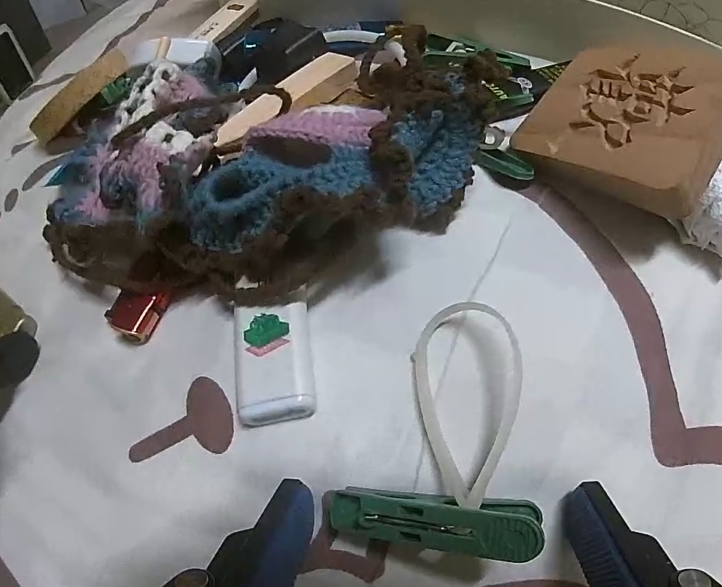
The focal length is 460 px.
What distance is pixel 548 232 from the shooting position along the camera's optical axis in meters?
0.154

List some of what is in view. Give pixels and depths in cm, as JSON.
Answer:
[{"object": "small white case", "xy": [275, 364], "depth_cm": 14.1}, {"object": "wooden block", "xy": [642, 120], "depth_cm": 13.6}, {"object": "green clothespin", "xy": [439, 524], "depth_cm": 9.6}]

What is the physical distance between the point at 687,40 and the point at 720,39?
1.7 centimetres

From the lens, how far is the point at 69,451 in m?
0.138

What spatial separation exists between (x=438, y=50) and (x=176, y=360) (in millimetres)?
188

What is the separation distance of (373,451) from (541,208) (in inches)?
4.12

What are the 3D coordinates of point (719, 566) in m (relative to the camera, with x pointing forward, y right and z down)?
(0.085, 0.100, 0.075)

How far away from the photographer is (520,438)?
119 millimetres

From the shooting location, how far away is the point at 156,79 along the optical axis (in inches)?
7.13

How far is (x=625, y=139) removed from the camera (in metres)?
0.137

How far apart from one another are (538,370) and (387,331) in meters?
0.048

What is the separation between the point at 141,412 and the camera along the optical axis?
0.467 feet

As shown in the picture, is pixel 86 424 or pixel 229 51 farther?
pixel 229 51

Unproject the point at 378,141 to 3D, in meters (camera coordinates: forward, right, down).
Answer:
(0.147, 0.004, -0.050)

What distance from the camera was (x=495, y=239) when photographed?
155mm

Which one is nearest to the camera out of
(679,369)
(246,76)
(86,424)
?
(679,369)

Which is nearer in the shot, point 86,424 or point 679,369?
point 679,369

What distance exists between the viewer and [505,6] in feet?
0.659
